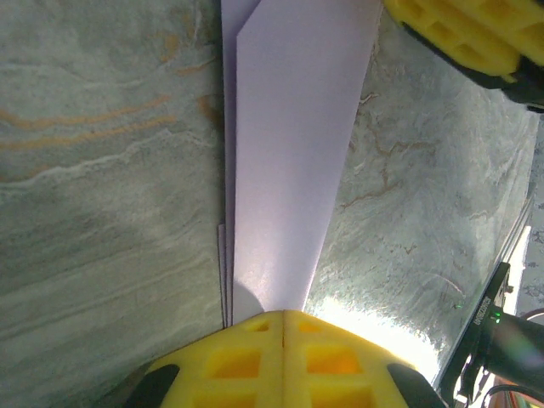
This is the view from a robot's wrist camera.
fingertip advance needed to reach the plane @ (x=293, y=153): 1.3 centimetres
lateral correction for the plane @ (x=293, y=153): right 0.3 centimetres
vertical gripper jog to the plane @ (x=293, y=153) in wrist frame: up 4.7 centimetres
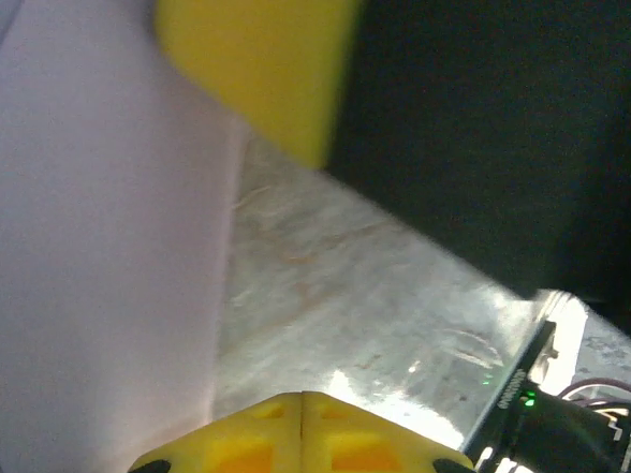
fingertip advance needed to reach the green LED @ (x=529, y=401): 17.6 centimetres
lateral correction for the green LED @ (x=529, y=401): right 17.9 centimetres
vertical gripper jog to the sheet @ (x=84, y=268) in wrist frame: up 4.0 centimetres
